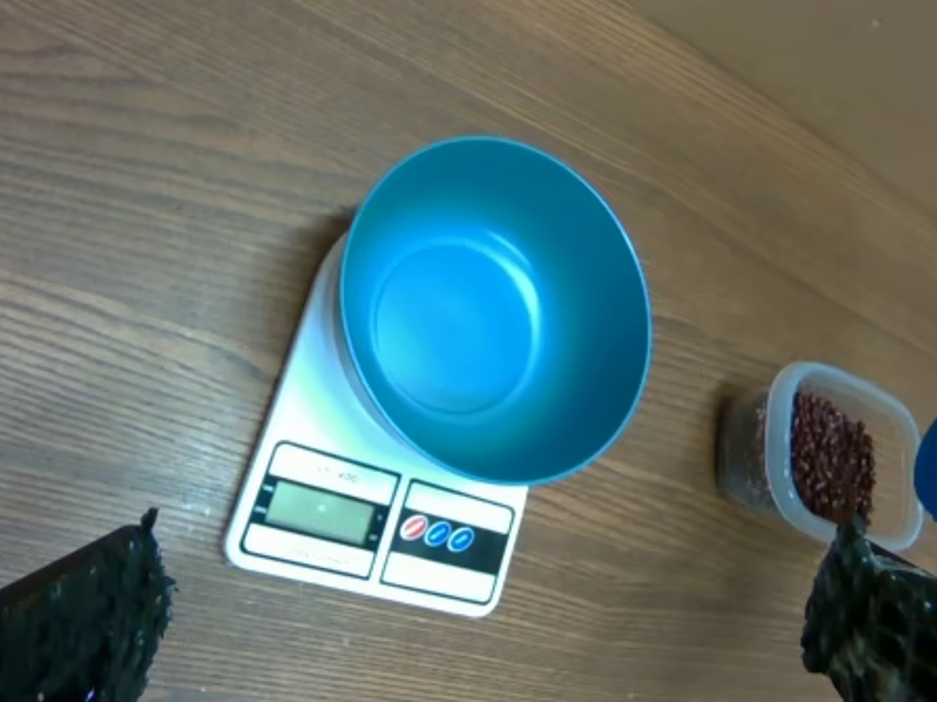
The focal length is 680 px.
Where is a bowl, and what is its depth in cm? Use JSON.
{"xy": [495, 313], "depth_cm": 38.8}
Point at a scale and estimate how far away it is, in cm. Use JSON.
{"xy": [361, 522], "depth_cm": 34.8}
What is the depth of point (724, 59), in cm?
60.0
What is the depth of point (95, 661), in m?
0.082
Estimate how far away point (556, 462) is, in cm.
32.8
